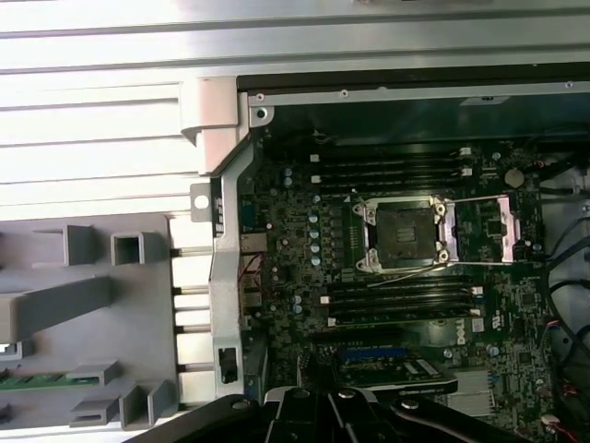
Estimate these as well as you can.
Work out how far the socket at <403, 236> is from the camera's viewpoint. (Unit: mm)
About 362 millimeters
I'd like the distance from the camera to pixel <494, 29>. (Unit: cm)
About 39.0 centimeters
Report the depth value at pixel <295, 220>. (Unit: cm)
About 36.2 centimeters
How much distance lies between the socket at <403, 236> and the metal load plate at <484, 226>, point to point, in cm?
About 8.5 centimeters
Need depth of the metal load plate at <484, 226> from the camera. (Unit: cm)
About 36.7 centimeters
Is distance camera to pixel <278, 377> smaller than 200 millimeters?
No
